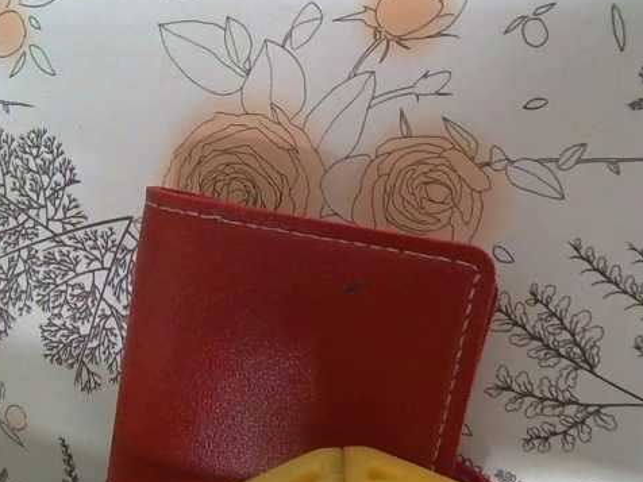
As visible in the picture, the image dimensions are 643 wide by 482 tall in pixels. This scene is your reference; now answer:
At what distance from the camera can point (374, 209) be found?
4.44 inches

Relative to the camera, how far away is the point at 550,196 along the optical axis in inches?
4.02

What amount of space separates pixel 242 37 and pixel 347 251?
5.8cm

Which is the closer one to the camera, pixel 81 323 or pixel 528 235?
pixel 528 235

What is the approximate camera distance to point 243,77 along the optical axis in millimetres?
121

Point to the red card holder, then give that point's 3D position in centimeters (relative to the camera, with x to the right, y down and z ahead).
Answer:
(307, 328), at (-0.3, 1.6, 9.8)

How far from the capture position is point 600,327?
100 millimetres

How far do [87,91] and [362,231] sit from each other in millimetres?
84

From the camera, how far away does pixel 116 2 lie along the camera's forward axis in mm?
130

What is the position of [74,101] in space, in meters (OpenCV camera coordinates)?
(-0.062, -0.035, 0.135)

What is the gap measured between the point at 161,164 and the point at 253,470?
7.3cm

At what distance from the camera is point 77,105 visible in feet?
0.442

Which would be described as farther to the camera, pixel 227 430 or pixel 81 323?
pixel 81 323

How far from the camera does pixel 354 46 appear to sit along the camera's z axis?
113 mm

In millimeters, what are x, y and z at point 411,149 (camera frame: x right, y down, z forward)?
(19, -19, 110)

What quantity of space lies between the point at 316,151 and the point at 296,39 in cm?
2.5

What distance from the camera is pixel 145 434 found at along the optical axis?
0.110 metres
